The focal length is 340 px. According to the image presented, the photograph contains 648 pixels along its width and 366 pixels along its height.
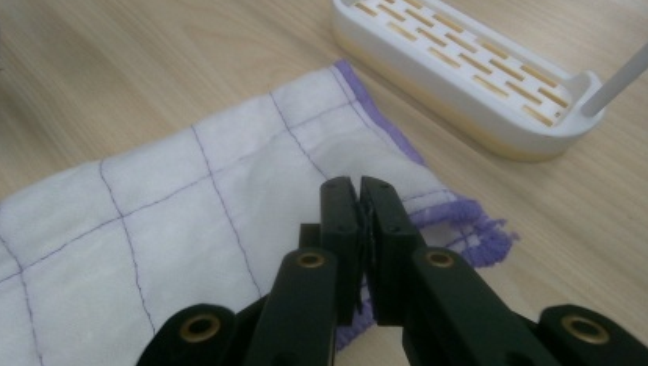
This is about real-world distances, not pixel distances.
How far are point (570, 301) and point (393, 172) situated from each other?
0.104 m

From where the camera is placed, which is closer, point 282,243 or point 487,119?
point 282,243

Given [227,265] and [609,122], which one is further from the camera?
[609,122]

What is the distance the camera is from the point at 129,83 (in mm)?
204

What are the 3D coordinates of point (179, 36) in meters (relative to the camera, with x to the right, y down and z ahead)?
(-0.096, -0.097, 0.222)

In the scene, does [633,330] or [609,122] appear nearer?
[633,330]

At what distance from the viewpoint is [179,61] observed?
21.2 cm

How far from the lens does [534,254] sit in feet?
0.530

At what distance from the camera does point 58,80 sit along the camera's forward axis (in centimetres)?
20.4

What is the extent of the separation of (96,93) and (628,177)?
0.994 ft

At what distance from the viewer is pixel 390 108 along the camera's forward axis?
198 mm

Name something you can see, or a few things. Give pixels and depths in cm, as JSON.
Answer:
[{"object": "frayed purple hem", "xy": [460, 221], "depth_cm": 12.0}]

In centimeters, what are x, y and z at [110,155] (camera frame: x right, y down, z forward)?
(-11.5, -1.5, 18.1)

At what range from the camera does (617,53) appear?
221mm

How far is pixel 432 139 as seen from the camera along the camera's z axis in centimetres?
18.9

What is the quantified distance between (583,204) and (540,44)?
11.4cm

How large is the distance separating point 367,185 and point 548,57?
0.197 metres

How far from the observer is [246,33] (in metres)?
0.224
